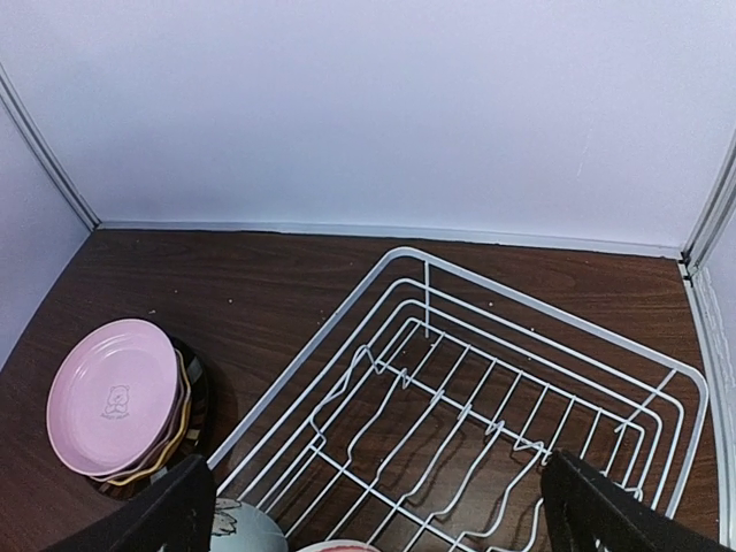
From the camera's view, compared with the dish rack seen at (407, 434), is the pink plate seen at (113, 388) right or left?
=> left
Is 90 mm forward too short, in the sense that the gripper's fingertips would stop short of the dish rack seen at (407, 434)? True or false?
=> true
